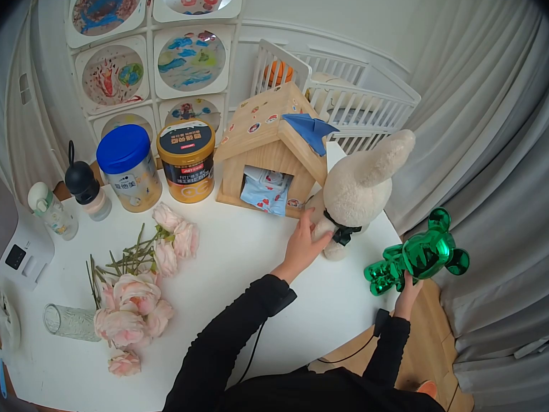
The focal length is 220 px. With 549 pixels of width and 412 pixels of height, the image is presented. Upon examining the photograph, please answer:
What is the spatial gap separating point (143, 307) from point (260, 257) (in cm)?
26.4

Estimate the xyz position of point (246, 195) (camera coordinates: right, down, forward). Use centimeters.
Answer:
(-6.5, -2.5, 50.3)

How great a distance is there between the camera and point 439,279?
1505mm

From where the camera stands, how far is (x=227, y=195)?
533mm

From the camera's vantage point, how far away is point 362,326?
0.441 metres

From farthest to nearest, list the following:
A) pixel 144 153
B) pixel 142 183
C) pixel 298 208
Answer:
pixel 298 208, pixel 142 183, pixel 144 153

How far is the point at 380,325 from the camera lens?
0.425 metres

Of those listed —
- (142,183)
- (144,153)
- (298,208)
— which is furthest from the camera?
(298,208)

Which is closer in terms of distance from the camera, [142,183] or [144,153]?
[144,153]

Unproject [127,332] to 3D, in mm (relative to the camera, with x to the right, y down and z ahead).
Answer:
(-261, 217, 271)

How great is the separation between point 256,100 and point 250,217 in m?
0.295

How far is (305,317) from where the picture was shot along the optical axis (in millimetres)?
431

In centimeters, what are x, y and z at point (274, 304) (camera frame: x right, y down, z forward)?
(0.0, 18.2, 37.6)

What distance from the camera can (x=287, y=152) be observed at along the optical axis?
1.327 ft

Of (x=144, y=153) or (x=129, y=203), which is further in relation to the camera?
(x=129, y=203)

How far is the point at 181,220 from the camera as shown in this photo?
17.56 inches

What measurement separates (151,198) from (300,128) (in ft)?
1.261

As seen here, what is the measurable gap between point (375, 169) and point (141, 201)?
1.633ft

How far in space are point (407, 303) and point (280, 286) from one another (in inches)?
11.92

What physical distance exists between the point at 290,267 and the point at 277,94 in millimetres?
378

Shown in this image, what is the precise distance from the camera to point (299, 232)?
44.2cm

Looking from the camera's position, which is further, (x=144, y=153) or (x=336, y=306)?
(x=336, y=306)

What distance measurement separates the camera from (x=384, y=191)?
36.3 cm
